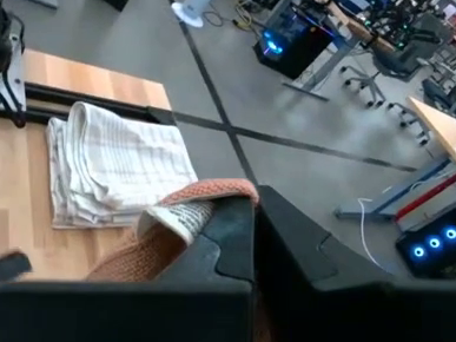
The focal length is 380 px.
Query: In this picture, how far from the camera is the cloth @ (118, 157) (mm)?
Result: About 608 millimeters.
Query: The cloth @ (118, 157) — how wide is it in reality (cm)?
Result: About 23.0 centimeters.
